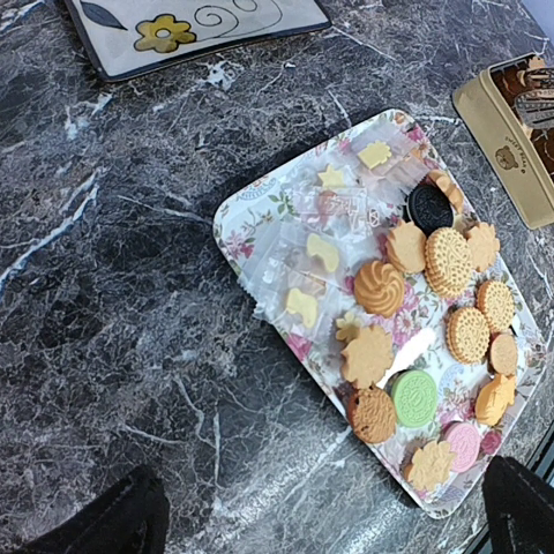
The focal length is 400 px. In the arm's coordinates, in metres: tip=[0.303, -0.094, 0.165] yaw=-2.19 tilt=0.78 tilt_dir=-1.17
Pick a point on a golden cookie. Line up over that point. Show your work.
Golden cookie: at (405, 241)
Going straight down, the gripper lands at: (211, 418)
Offset right in the image ≈ 0.134 m
Offset up in the image ≈ 0.121 m
Image right, in the arm's axes = (cos(yaw), sin(yaw)) = (cos(-2.19), sin(-2.19)) = (-0.580, -0.814)
Image up, in the arm's axes = (-sin(yaw), cos(yaw)) = (0.814, -0.580)
Move = offset right × image right + offset up × image up = 0.134 × (-0.580, -0.814) + 0.121 × (0.814, -0.580) = (0.021, -0.179) m
New position = tip + move = (0.303, -0.094) + (0.021, -0.179) = (0.324, -0.273) m
Length of the move = √(0.021² + (-0.179)²) = 0.180 m
Lined up before the move (within 0.02 m)? 0.180 ≥ 0.02, so no
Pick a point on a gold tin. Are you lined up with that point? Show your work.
Gold tin: at (549, 170)
Going straight down, the gripper lands at: (211, 418)
Offset right in the image ≈ 0.325 m
Offset up in the image ≈ 0.222 m
Image right, in the arm's axes = (cos(yaw), sin(yaw)) = (cos(-2.19), sin(-2.19)) = (-0.580, -0.814)
Image up, in the arm's axes = (-sin(yaw), cos(yaw)) = (0.814, -0.580)
Move = offset right × image right + offset up × image up = 0.325 × (-0.580, -0.814) + 0.222 × (0.814, -0.580) = (-0.008, -0.393) m
New position = tip + move = (0.303, -0.094) + (-0.008, -0.393) = (0.295, -0.487) m
Length of the move = √((-0.008)² + (-0.393)²) = 0.393 m
Lined up (within 0.02 m)? 0.393 ≥ 0.02, so no
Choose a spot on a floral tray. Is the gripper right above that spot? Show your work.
Floral tray: at (262, 202)
Going straight down, the gripper lands at: (211, 418)
Offset right in the image ≈ 0.029 m
Offset up in the image ≈ 0.141 m
Image right, in the arm's axes = (cos(yaw), sin(yaw)) = (cos(-2.19), sin(-2.19)) = (-0.580, -0.814)
Image up, in the arm's axes = (-sin(yaw), cos(yaw)) = (0.814, -0.580)
Move = offset right × image right + offset up × image up = 0.029 × (-0.580, -0.814) + 0.141 × (0.814, -0.580) = (0.098, -0.105) m
New position = tip + move = (0.303, -0.094) + (0.098, -0.105) = (0.401, -0.199) m
Length of the move = √(0.098² + (-0.105)²) = 0.144 m
Lined up (within 0.02 m)? 0.144 ≥ 0.02, so no
